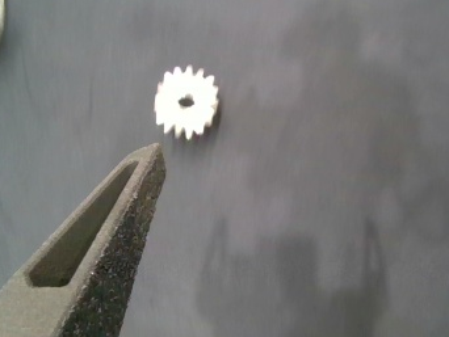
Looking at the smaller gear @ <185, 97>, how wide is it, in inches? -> 1.6 inches
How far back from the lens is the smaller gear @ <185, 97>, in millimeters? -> 292 millimeters
